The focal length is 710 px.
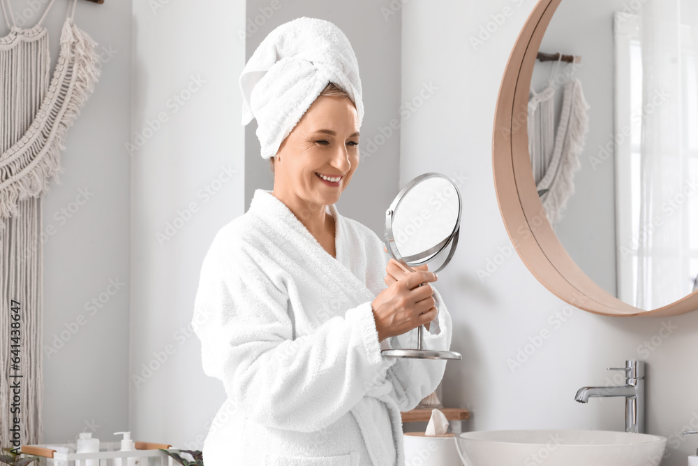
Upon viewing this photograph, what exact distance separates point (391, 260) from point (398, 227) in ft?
0.24

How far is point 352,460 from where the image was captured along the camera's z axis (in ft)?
3.43

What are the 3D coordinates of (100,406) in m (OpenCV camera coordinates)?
(-0.80, 0.56, 2.29)

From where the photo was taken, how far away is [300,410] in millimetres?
969

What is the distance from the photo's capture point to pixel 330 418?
970 millimetres

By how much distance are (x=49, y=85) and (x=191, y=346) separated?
950 mm

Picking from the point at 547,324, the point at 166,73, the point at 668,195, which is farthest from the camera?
the point at 166,73

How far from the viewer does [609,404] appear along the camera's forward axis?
55.1 inches

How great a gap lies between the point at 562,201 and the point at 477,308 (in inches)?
14.1

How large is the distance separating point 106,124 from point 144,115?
0.14m

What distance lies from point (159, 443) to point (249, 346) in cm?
120

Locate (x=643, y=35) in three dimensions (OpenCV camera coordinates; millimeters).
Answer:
(564, -376, 1364)

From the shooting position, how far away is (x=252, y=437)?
1048 millimetres

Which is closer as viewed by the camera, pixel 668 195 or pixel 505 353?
pixel 668 195

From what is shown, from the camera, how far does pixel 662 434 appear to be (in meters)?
1.30

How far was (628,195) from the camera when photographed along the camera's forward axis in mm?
1386

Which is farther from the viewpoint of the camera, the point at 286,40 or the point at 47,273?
the point at 47,273

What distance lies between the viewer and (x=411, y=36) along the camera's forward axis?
6.66 ft

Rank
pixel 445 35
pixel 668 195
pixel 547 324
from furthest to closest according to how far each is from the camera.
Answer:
pixel 445 35
pixel 547 324
pixel 668 195

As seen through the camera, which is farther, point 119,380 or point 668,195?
point 119,380

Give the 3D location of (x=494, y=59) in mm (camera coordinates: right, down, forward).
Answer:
(349, -416, 1714)

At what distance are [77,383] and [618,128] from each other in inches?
69.8

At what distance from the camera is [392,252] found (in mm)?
1100
